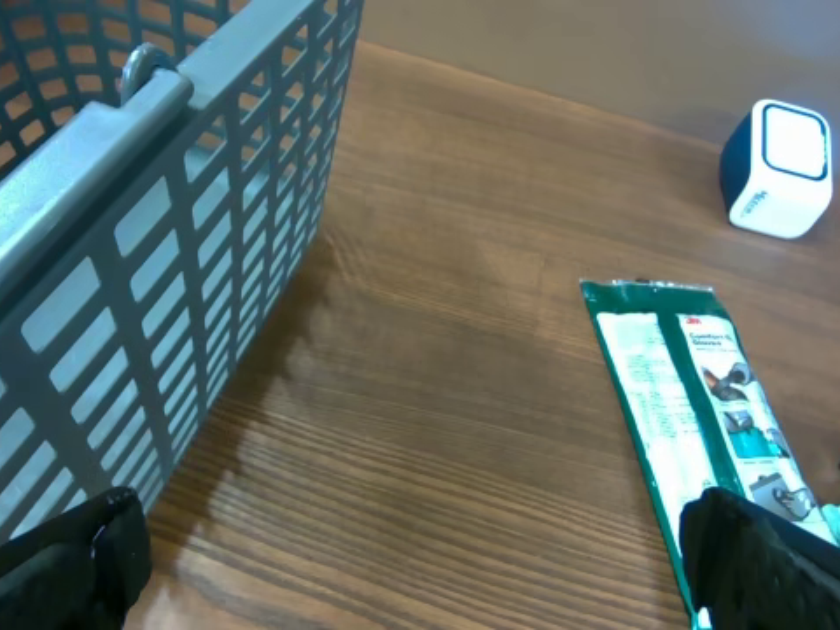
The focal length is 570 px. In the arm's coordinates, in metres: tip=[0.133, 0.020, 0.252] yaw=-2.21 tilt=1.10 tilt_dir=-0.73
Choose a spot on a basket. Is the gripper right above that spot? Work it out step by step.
Basket: at (93, 198)
Going straight down, the gripper lands: below the image
Error right in the image ≈ -0.077 m
Error up in the image ≈ 0.072 m
Image right, in the arm's axes = (cos(yaw), sin(yaw)) = (cos(-2.21), sin(-2.21)) = (-0.597, -0.803)
Image up, in the arm's axes = (-sin(yaw), cos(yaw)) = (0.803, -0.597)
Move = error right × image right + error up × image up = -0.077 × (-0.597, -0.803) + 0.072 × (0.803, -0.597) = (0.104, 0.019) m
Target = tip + move = (0.133, 0.020) + (0.104, 0.019) = (0.237, 0.039) m
Distance to move = √(0.104² + 0.019²) = 0.106 m
Lined up (within 0.02 m)? 0.106 ≥ 0.02, so no
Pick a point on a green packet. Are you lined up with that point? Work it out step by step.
Green packet: at (704, 427)
Going straight down, the gripper lands: below the image
Error right in the image ≈ 0.266 m
Error up in the image ≈ 0.159 m
Image right, in the arm's axes = (cos(yaw), sin(yaw)) = (cos(-2.21), sin(-2.21)) = (-0.597, -0.803)
Image up, in the arm's axes = (-sin(yaw), cos(yaw)) = (0.803, -0.597)
Move = error right × image right + error up × image up = 0.266 × (-0.597, -0.803) + 0.159 × (0.803, -0.597) = (-0.031, -0.309) m
Target = tip + move = (0.133, 0.020) + (-0.031, -0.309) = (0.102, -0.289) m
Distance to move = √((-0.031)² + (-0.309)²) = 0.311 m
Lined up (within 0.02 m)? 0.311 ≥ 0.02, so no
